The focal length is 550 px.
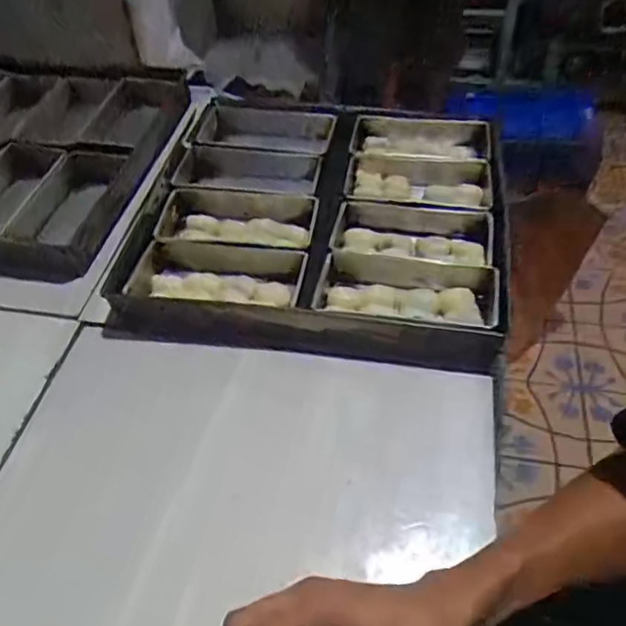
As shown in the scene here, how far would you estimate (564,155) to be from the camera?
635mm

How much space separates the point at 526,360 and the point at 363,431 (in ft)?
0.698

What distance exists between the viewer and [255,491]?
66.5cm

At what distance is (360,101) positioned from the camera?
861 millimetres

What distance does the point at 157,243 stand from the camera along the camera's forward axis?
2.328 feet

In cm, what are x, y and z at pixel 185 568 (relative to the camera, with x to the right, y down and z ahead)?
(-15.6, 31.4, 68.1)

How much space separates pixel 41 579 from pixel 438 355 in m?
0.539

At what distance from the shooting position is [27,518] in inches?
26.31

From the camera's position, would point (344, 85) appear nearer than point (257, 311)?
No

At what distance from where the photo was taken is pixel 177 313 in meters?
0.648

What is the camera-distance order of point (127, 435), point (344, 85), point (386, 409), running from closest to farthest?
1. point (386, 409)
2. point (127, 435)
3. point (344, 85)

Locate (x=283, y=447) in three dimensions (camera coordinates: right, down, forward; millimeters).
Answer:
(-34, 157, 645)

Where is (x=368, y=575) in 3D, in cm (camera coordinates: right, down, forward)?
(5.3, 24.6, 52.0)

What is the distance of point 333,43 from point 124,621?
0.755 m

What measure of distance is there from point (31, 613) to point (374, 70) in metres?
0.793

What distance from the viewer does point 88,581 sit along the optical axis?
67.1cm

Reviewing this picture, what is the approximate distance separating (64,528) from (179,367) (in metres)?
0.250

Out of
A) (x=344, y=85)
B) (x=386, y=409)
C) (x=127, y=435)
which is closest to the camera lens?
(x=386, y=409)

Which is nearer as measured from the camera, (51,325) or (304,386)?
(304,386)

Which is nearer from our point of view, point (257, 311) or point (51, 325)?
point (257, 311)

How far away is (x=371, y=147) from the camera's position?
856 mm

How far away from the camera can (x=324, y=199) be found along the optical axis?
845 millimetres

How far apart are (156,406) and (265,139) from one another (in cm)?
48.3
